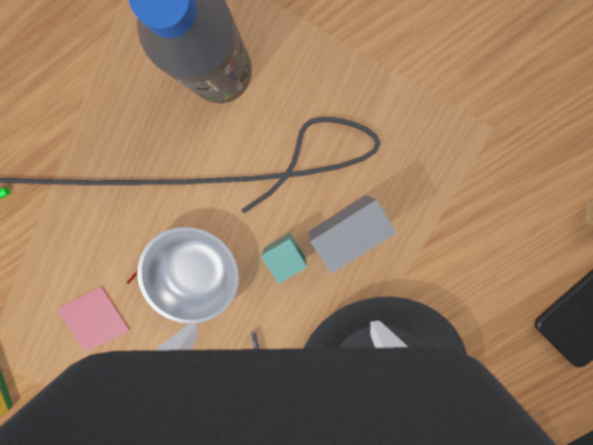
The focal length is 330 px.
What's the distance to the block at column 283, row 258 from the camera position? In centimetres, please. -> It's about 28.9 centimetres away.
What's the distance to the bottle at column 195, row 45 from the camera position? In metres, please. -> The camera is 0.187 metres from the bottle at column 195, row 45.
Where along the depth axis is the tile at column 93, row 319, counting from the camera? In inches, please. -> Maybe 12.9 inches.
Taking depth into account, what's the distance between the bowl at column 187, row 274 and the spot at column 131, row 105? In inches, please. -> ~6.4 inches
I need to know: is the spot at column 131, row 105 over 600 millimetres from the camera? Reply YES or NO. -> NO
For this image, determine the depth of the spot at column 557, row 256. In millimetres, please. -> The depth is 321 millimetres.
